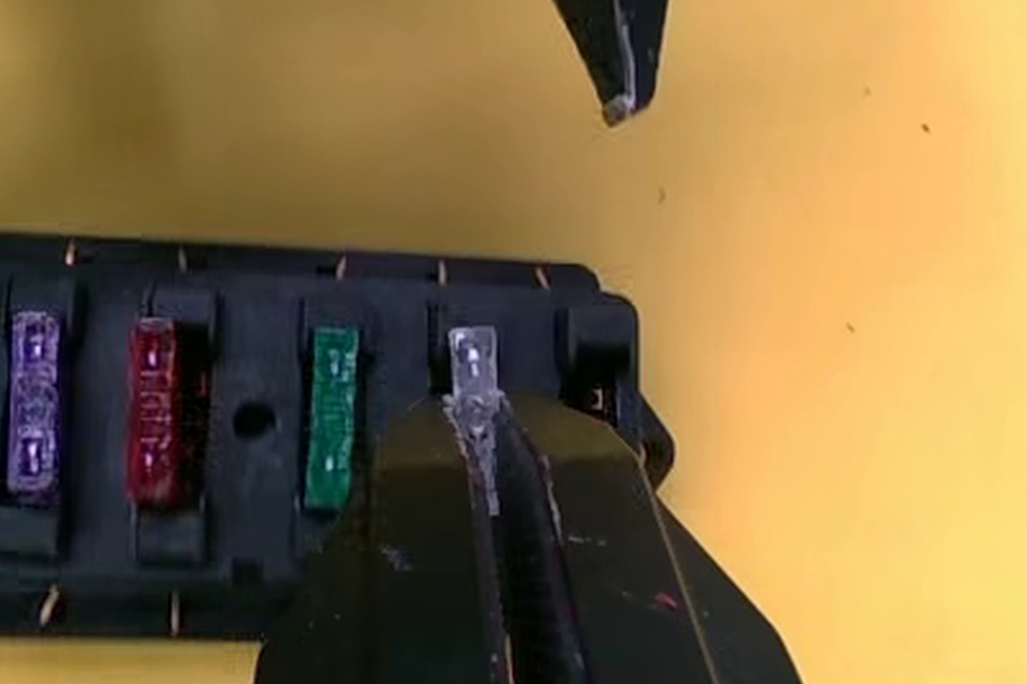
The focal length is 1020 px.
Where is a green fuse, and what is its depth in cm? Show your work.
Pixel: (326, 421)
Edge pixels: (327, 513), (336, 327)
Apparent span = √((336 − 327)² + (513 − 327)²) = 186 px
Real span ≈ 2.2 cm
Distance from the camera = focal length × real span ÷ apparent span = 1020 × 2.2 ÷ 186 = 12.1 cm
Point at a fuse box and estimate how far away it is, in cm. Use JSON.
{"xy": [239, 421], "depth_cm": 12.0}
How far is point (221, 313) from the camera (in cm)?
12.1
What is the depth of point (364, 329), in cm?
12.1
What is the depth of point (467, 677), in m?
0.061
